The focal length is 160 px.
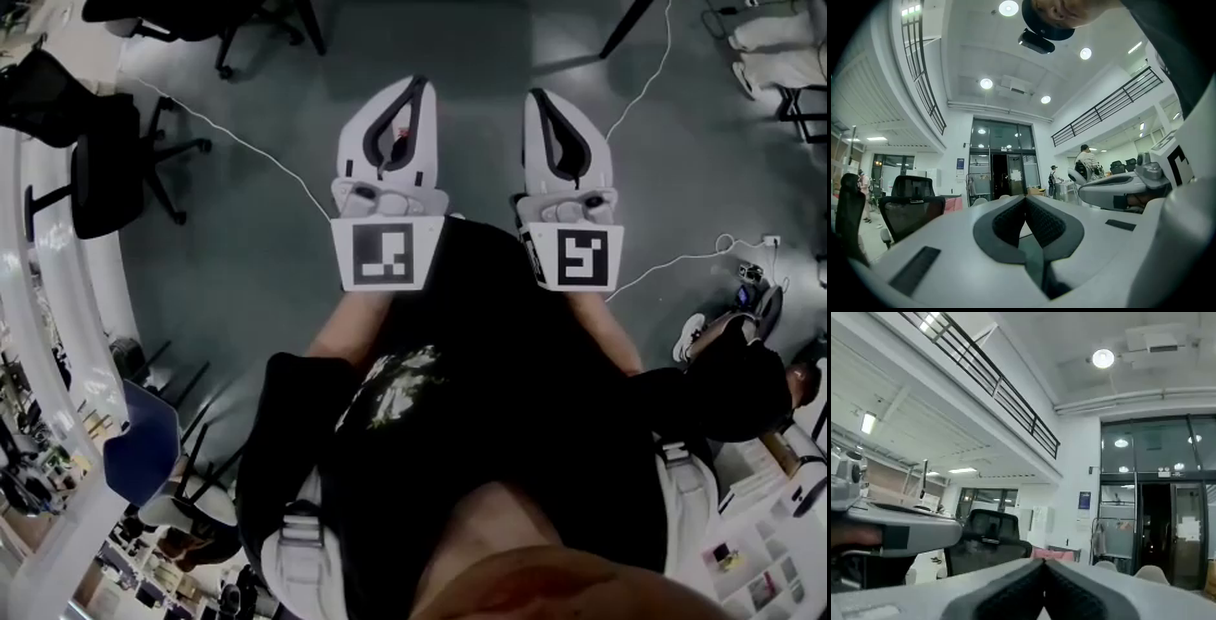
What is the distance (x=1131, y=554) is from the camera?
3.015 metres

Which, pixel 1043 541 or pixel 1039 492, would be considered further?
pixel 1039 492

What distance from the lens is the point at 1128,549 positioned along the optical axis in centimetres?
308.8

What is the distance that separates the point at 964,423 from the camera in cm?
239.5

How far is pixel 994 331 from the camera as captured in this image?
3241mm

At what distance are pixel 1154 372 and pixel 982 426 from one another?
507.9cm

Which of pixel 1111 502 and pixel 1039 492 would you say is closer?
pixel 1111 502

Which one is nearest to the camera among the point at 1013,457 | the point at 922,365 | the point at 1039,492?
the point at 922,365

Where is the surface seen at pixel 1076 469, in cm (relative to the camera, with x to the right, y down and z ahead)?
(145.4, 8.0, 436.8)

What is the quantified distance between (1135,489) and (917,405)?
4973mm

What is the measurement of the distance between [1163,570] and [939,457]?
21.783ft

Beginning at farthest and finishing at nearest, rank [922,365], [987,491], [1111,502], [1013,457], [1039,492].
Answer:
[987,491] → [1039,492] → [1111,502] → [1013,457] → [922,365]

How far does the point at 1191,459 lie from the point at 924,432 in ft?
21.310

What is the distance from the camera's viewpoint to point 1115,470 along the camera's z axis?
4.029m

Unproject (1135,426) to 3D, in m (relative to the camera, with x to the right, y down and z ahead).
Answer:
(3.272, -1.211, 4.132)

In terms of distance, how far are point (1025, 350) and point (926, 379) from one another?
3054 mm

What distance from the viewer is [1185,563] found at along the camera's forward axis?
222.2 cm

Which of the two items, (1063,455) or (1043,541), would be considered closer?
(1043,541)

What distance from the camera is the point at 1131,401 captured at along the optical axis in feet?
13.031

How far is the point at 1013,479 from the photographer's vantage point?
17.748 ft

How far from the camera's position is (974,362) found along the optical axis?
9.273ft

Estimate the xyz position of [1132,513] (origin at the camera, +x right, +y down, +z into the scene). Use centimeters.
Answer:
(263.2, 114.1, 334.3)

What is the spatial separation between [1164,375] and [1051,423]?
12.606 ft
